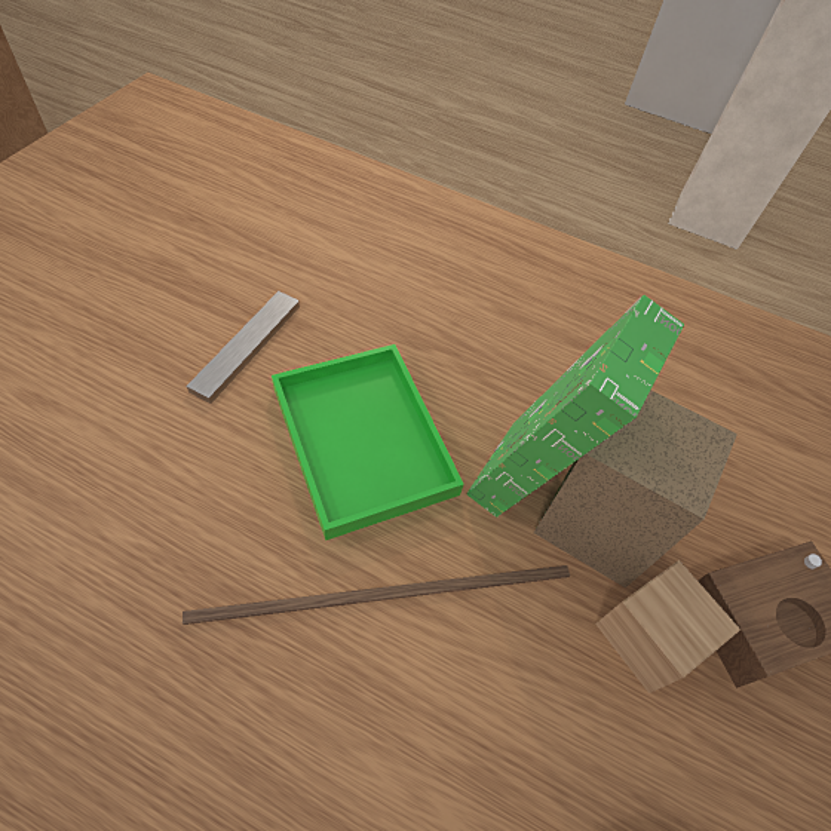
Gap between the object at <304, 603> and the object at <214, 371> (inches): 7
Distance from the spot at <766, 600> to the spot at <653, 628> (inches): 4
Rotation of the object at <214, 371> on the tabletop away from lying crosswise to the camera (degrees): 62
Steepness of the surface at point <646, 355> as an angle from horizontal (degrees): 14
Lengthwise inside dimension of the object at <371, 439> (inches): 6
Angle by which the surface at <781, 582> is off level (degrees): 0
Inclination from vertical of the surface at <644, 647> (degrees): 0
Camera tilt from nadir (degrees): 34
